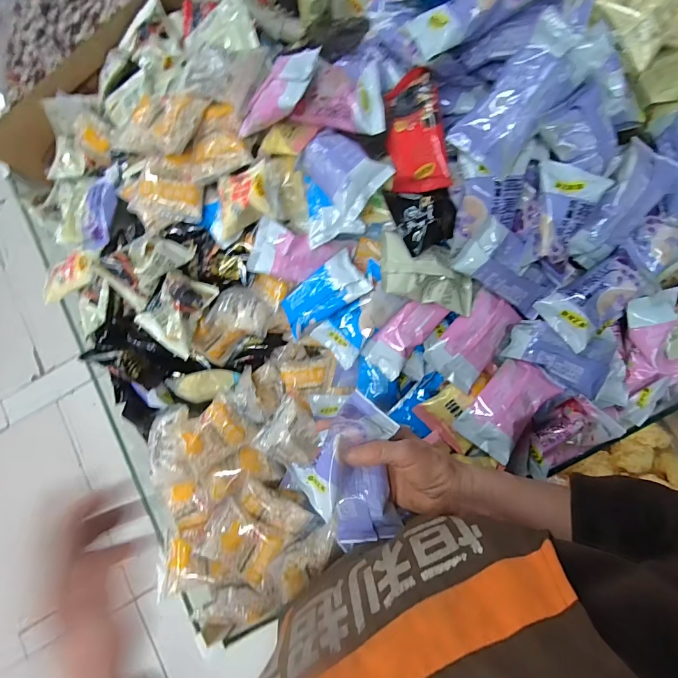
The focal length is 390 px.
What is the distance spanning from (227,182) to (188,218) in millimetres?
71

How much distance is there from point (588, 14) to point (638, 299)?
0.287 meters

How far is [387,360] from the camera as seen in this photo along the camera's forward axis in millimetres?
463

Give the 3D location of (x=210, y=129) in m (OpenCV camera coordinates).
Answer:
(-0.151, -0.246, 0.463)

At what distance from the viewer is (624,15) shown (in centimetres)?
37.0

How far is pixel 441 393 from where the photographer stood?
47.2cm

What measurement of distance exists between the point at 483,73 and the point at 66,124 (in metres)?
0.594

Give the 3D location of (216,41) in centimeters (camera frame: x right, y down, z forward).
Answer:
(-14.7, -35.8, 47.4)

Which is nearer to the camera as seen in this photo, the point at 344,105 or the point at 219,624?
the point at 344,105

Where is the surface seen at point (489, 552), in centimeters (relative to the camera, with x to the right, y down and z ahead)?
(10.3, 14.6, 26.9)

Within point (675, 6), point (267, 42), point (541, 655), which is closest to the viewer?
point (541, 655)

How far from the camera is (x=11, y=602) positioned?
5.219 feet

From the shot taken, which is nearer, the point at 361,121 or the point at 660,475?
the point at 361,121

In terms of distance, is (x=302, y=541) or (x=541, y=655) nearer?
(x=541, y=655)

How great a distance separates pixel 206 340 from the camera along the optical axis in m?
0.538

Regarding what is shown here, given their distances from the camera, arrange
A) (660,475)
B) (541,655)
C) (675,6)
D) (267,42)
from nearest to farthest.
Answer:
(541,655) → (675,6) → (267,42) → (660,475)

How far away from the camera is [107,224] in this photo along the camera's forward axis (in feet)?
1.763

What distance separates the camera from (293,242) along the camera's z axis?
450 mm

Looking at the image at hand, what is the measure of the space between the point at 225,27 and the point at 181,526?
0.638 metres

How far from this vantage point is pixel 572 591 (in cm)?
22.4

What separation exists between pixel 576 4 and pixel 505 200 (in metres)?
0.197

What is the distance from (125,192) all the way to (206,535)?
46.5cm

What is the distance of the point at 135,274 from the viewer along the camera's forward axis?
493mm
